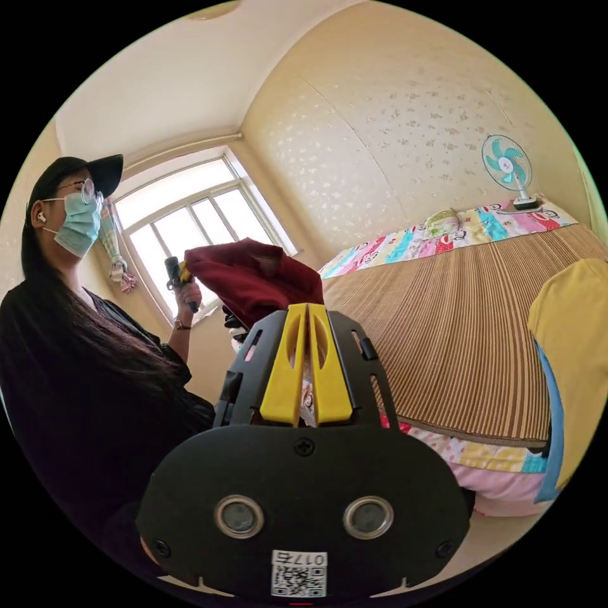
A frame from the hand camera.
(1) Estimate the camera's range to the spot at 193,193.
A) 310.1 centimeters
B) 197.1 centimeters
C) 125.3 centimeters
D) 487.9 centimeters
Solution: B) 197.1 centimeters
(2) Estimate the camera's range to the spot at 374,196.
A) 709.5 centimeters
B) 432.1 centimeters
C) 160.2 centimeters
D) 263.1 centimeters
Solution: C) 160.2 centimeters
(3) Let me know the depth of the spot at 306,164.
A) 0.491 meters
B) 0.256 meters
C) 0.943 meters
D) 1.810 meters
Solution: D) 1.810 meters
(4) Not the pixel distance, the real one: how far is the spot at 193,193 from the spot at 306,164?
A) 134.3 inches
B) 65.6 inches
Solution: B) 65.6 inches
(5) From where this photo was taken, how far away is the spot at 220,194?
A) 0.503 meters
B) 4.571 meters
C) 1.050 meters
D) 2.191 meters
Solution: D) 2.191 meters
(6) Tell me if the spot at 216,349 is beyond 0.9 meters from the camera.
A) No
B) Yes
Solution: B) Yes
